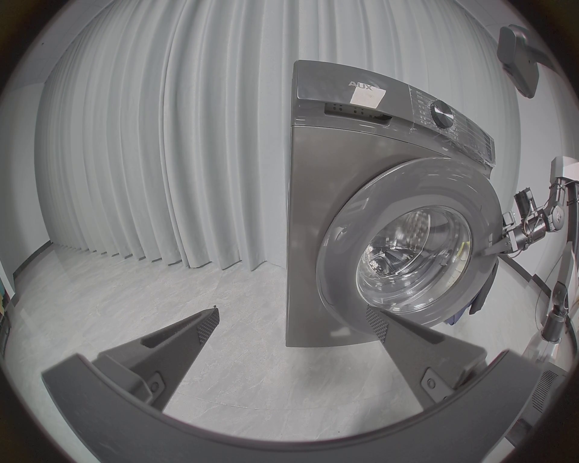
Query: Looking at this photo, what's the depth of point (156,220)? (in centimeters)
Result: 79
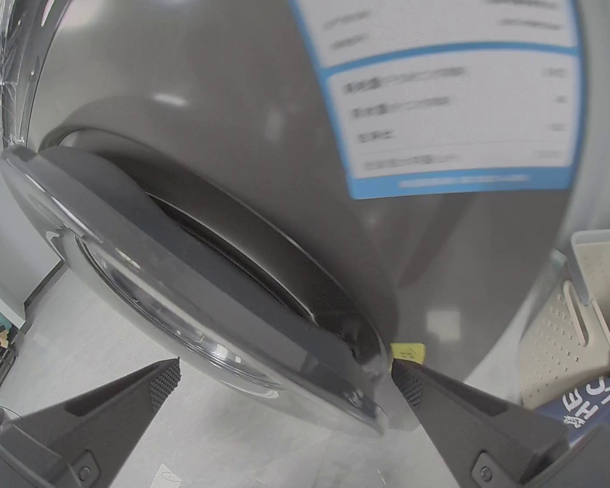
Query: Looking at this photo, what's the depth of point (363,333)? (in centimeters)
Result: 13
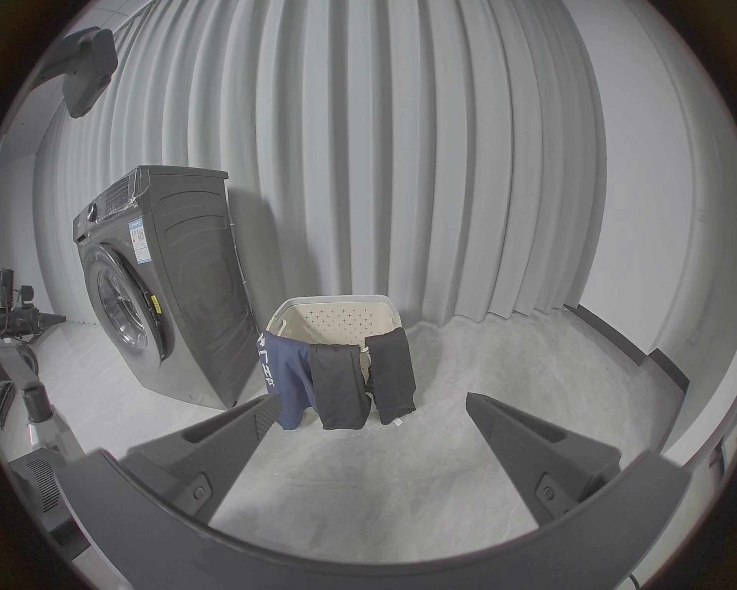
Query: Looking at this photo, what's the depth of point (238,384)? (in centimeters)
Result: 68
